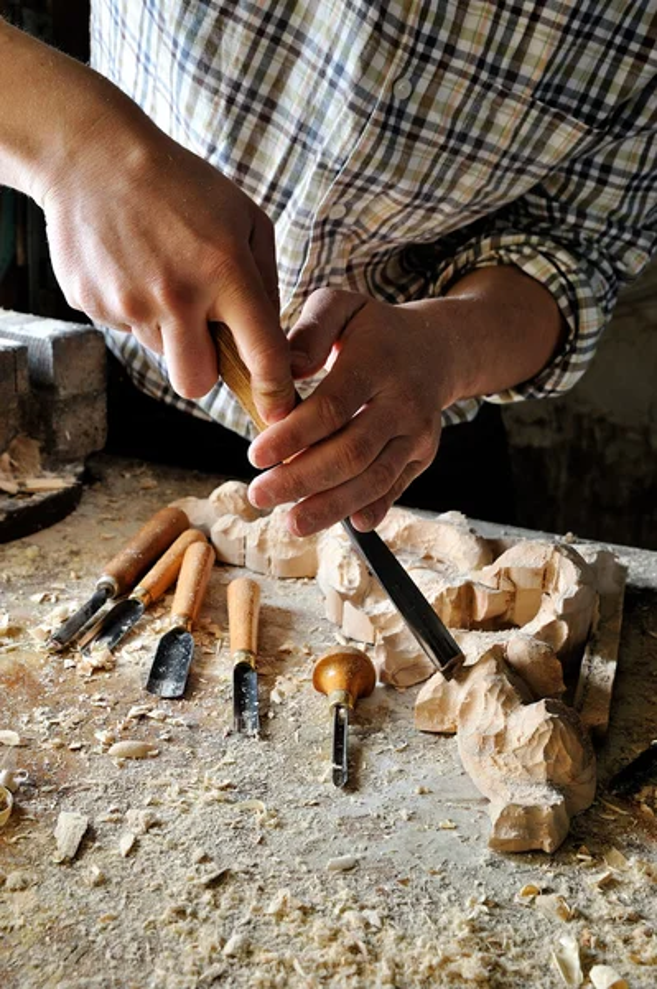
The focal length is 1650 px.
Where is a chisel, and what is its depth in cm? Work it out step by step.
Pixel: (361, 541)
Edge pixels: (213, 323), (456, 670)
Span in the image = √((456 - 213)² + (670 - 323)²) = 424 px
Physical span ≈ 23.9 cm
Depth = focal length × physical span / span in the image = 1650 × 23.9 / 424 = 93.0 cm
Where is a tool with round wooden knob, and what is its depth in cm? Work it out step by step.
Pixel: (343, 698)
Edge pixels: (338, 785), (346, 646)
Span in the image = √((346 - 338)² + (785 - 646)²) = 139 px
Physical span ≈ 8.0 cm
Depth = focal length × physical span / span in the image = 1650 × 8.0 / 139 = 95.0 cm
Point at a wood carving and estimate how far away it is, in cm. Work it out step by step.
Pixel: (489, 630)
Edge pixels: (232, 482), (595, 762)
Span in the image = √((595 - 232)² + (762 - 482)²) = 458 px
Physical span ≈ 27.2 cm
Depth = focal length × physical span / span in the image = 1650 × 27.2 / 458 = 98.0 cm
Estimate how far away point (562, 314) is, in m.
1.124
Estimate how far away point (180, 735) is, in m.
0.928
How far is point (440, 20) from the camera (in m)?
1.045
